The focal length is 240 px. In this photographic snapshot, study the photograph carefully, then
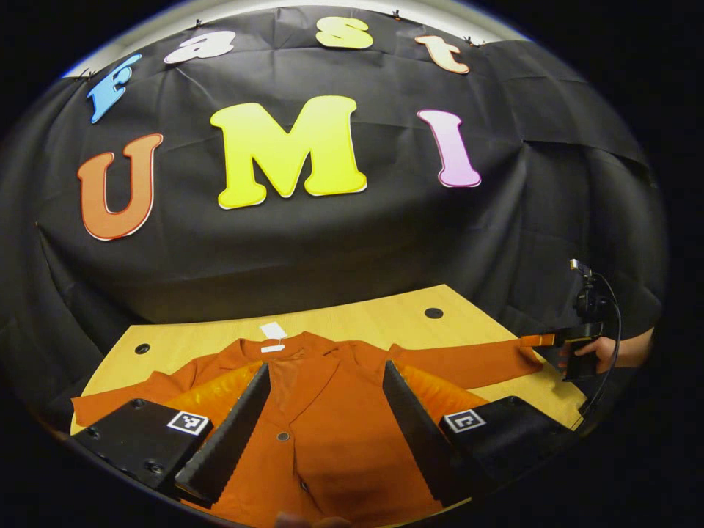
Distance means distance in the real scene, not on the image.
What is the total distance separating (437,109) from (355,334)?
0.723 metres

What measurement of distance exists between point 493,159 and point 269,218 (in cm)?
70.7

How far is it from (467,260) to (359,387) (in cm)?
56.1

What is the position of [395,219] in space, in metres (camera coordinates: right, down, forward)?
(0.109, -0.125, 0.566)

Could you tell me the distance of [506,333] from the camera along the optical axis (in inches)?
18.65

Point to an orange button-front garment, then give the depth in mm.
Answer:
[325, 418], 280 mm

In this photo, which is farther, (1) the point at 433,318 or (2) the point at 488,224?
(2) the point at 488,224

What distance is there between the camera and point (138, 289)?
0.447 meters

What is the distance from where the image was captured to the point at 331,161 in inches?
18.85

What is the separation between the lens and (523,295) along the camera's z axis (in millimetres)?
755

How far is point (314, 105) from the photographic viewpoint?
16.60 inches

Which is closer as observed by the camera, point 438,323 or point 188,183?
point 188,183

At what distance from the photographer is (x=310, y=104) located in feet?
1.374

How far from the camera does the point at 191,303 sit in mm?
520

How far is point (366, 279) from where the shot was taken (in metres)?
0.631

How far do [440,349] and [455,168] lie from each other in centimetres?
52.5

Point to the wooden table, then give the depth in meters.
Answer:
(369,315), 0.604 meters

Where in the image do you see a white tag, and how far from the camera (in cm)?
[273, 331], 54.2 cm

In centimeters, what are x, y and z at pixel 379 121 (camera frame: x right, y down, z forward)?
(7.7, -39.7, 47.6)

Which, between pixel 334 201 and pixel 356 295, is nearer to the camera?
pixel 334 201
